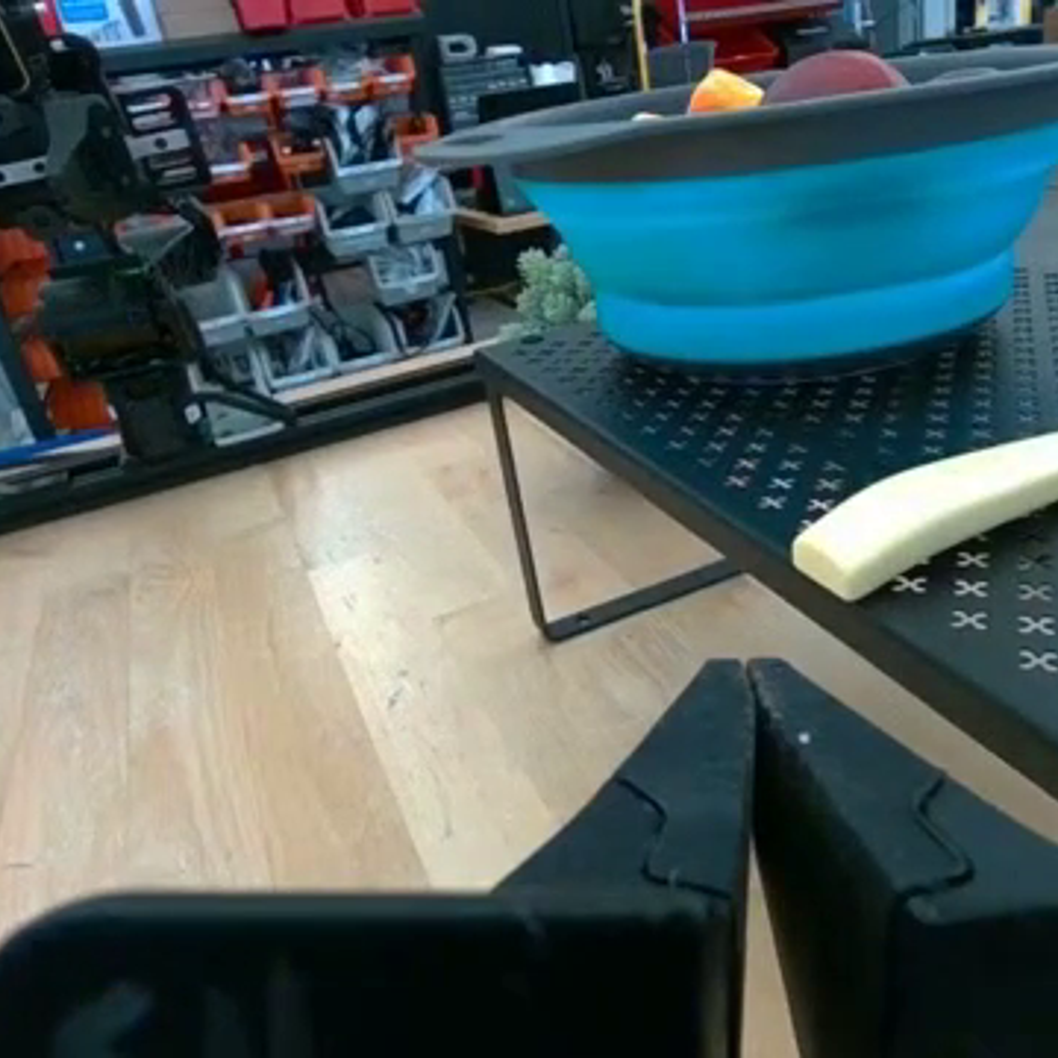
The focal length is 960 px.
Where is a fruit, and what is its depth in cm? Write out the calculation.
Position in the image: (836, 72)
Opposite edges: (777, 81), (890, 65)
Span in the image = √((890 − 777)² + (81 − 65)²) = 114 px
Physical span ≈ 2.9 cm
Distance from the camera = focal length × physical span / span in the image = 960 × 2.9 / 114 = 24.4 cm
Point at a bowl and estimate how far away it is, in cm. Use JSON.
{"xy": [792, 233], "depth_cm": 25.1}
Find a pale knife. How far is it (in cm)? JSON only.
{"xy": [953, 498], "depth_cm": 19.1}
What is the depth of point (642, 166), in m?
0.24
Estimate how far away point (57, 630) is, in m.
0.51
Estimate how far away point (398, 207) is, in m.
2.26
